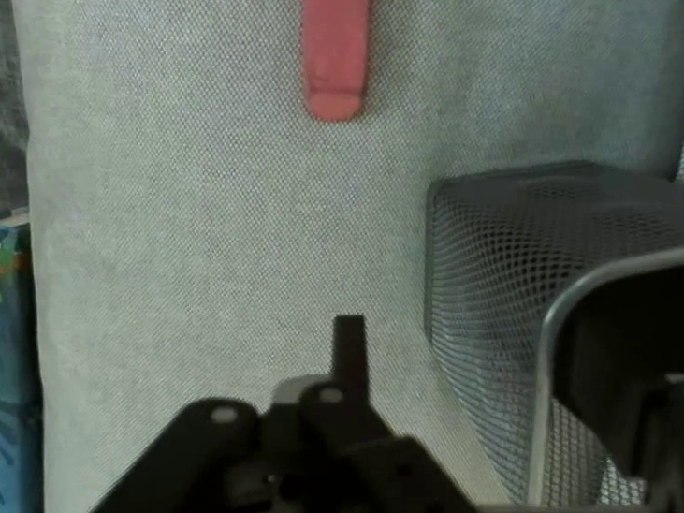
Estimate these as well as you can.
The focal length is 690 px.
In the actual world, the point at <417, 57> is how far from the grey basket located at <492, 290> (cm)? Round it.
9
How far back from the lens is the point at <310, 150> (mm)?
239
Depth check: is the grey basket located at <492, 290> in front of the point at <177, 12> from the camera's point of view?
yes
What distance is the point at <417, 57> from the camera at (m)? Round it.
0.23
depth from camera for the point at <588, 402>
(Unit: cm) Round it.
15
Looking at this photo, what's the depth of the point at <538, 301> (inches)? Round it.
6
